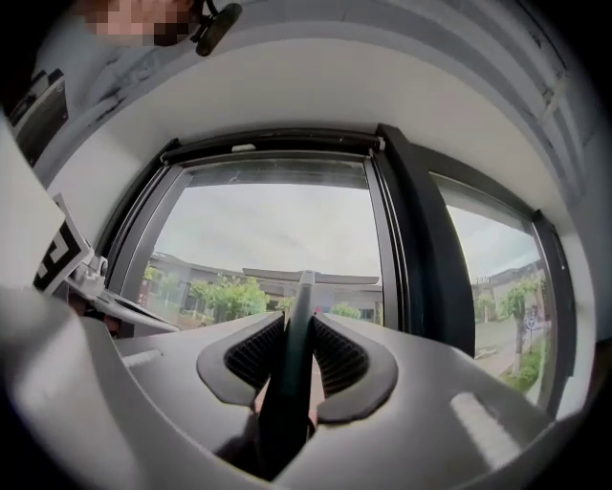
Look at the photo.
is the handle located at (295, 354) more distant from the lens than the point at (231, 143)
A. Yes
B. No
B.
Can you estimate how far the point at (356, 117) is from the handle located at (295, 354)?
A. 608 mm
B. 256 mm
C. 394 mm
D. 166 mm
A.
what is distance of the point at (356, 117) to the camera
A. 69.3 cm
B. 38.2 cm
B.
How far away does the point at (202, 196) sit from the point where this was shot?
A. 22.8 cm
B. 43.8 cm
B.
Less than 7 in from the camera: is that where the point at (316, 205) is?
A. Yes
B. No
B.
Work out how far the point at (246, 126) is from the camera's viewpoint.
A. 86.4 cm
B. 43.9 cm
B.
